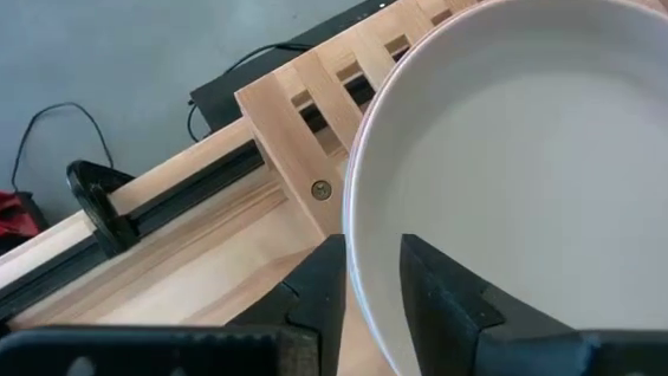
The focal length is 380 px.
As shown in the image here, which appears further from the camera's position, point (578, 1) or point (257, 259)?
point (257, 259)

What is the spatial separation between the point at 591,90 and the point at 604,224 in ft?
0.193

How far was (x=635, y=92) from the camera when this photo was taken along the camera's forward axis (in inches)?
6.49

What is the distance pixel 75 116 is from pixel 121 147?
0.169 meters

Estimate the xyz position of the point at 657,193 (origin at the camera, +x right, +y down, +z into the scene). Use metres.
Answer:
(0.141, 0.002, 0.162)

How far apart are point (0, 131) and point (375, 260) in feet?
4.687

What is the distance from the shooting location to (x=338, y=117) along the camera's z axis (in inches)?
6.63

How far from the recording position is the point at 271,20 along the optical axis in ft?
4.122

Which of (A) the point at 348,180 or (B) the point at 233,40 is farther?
(B) the point at 233,40

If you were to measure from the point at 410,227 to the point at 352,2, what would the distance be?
4.292ft

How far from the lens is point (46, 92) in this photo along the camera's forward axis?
3.830ft

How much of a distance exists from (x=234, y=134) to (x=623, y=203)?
0.271 metres

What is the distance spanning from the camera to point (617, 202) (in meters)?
0.161

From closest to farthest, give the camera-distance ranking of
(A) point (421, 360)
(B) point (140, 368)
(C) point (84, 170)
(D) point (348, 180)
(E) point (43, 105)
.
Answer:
(B) point (140, 368) → (A) point (421, 360) → (D) point (348, 180) → (C) point (84, 170) → (E) point (43, 105)

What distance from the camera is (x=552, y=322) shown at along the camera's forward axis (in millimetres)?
60

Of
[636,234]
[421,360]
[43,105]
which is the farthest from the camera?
[43,105]

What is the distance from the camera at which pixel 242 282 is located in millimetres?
320

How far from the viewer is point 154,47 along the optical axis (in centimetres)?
121.3

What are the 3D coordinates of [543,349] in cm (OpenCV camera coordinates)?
(2.4, 1.9, 4.4)

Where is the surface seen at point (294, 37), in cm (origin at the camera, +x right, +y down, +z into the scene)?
(-12.8, -49.6, 125.6)

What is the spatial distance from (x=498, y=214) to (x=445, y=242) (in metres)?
0.027

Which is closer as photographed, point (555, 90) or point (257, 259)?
point (555, 90)

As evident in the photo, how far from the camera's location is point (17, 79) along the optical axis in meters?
1.165
